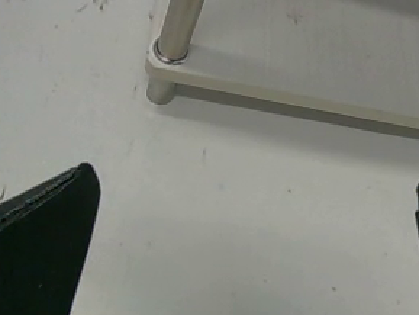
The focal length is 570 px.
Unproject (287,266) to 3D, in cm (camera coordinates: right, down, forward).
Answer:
(6.7, 9.1, 48.3)

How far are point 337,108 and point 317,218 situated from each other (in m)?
0.101

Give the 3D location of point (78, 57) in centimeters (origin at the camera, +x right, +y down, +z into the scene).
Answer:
(-11.7, -9.2, 52.7)

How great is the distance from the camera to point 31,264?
0.386 ft

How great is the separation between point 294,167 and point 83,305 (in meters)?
0.217

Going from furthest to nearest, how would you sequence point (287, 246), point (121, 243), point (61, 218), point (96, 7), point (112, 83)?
1. point (96, 7)
2. point (112, 83)
3. point (287, 246)
4. point (121, 243)
5. point (61, 218)

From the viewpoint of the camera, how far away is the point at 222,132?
52.5cm

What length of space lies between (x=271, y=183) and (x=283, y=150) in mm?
38

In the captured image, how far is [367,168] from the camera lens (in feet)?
1.785

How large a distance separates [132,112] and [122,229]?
10.9 cm

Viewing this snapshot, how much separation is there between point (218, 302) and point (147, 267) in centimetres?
6.2

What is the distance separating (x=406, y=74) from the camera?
52.6 centimetres

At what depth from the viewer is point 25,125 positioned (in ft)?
1.597

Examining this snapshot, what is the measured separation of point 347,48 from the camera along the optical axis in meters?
0.522

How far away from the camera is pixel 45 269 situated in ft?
0.409

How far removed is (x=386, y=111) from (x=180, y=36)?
0.649ft

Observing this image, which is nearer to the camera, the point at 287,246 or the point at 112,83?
the point at 287,246

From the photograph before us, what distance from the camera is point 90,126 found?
500 millimetres

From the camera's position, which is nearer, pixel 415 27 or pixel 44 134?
pixel 44 134

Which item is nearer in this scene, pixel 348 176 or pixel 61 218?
pixel 61 218

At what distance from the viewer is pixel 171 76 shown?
0.471m

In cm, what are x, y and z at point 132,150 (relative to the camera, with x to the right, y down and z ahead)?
(-6.4, -0.7, 49.8)

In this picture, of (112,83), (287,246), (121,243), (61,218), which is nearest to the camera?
(61,218)
